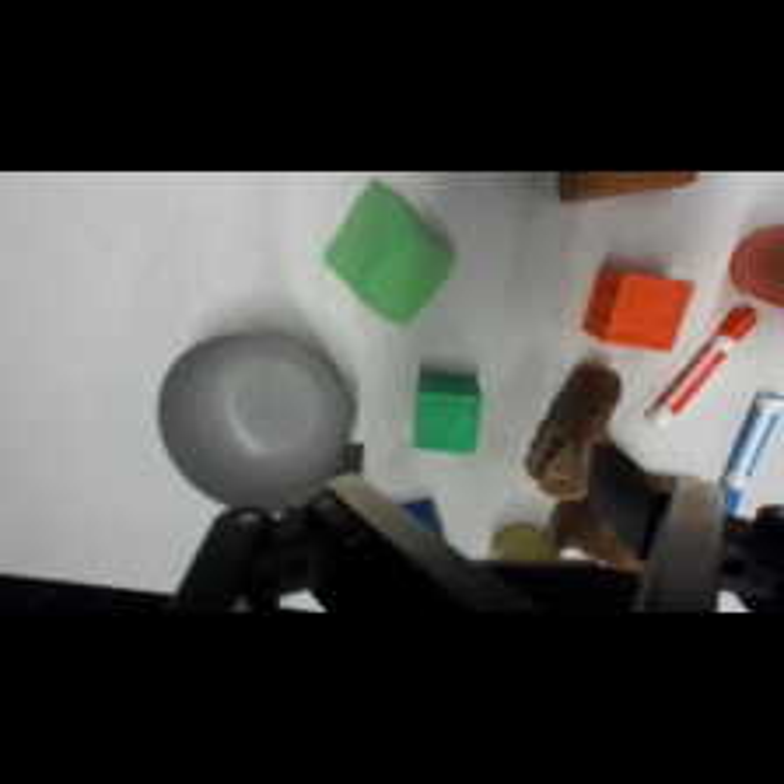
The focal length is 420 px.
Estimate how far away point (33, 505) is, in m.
0.511
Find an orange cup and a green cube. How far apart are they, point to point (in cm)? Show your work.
Orange cup: pixel (757, 264), depth ≈ 32.5 cm
Green cube: pixel (383, 250), depth ≈ 33.8 cm
Gap across the image ≈ 28.8 cm
Depth gap = 33.8 - 32.5 = 1.3 cm
Straight-line distance = sqrt(gap across the image^2 + depth gap^2) = sqrt(28.8^2 + 1.3^2) = 28.8 cm
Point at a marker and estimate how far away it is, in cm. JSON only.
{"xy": [740, 323], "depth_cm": 36.4}
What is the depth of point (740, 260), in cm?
34.8
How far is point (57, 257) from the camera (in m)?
0.411
